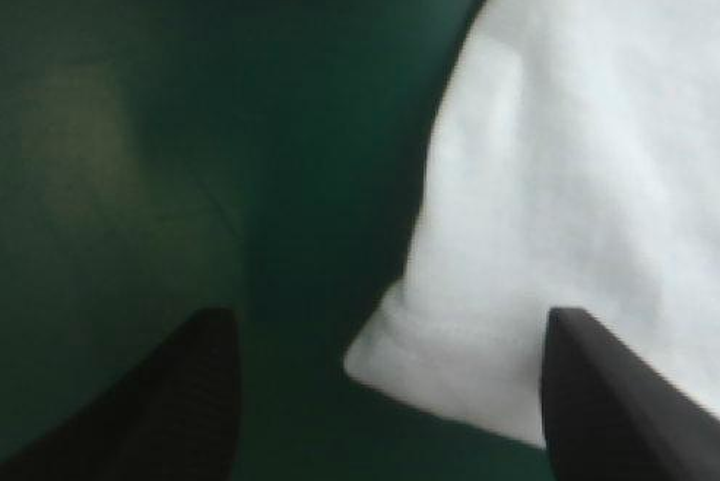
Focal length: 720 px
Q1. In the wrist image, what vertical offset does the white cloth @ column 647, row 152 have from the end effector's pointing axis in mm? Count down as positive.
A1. -30

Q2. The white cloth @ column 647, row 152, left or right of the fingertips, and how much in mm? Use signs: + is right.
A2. +43

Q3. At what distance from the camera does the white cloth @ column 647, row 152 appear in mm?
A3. 126

